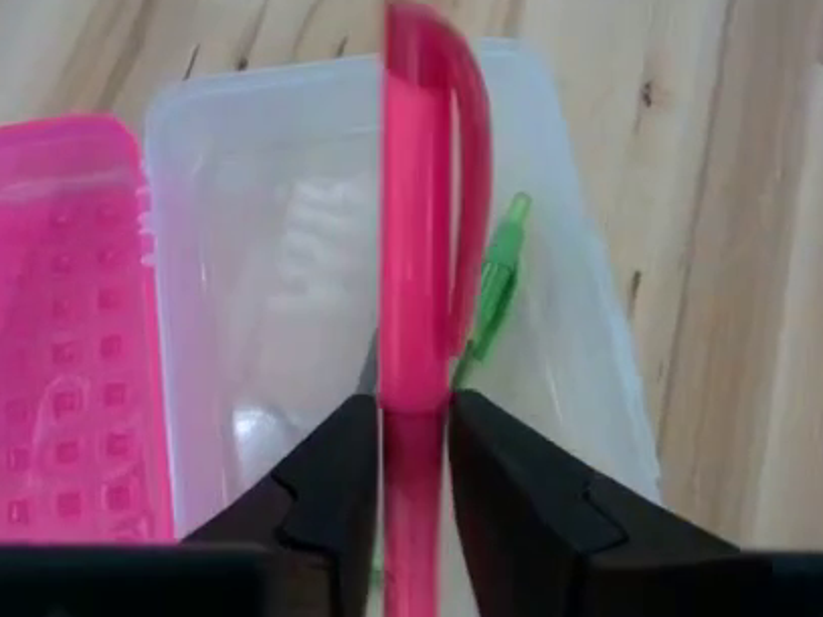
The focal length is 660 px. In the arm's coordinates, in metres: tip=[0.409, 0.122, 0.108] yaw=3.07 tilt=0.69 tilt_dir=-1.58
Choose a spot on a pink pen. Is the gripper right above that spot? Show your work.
Pink pen: pixel (413, 225)
Going straight down, the gripper lands at: (416, 424)
Offset right in the picture ≈ -0.001 m
Offset up in the picture ≈ 0.026 m
Picture right, in the arm's axes = (cos(yaw), sin(yaw)) = (cos(3.07), sin(3.07)) = (-0.997, 0.072)
Picture up, in the arm's axes = (-sin(yaw), cos(yaw)) = (-0.072, -0.997)
Move = offset right × picture right + offset up × picture up = -0.001 × (-0.997, 0.072) + 0.026 × (-0.072, -0.997) = (-0.001, -0.026) m
Target = tip + move = (0.409, 0.122) + (-0.001, -0.026) = (0.408, 0.096) m
Length of the move = √((-0.001)² + (-0.026)²) = 0.026 m
Lined up (within 0.02 m)? 0.026 ≥ 0.02, so no
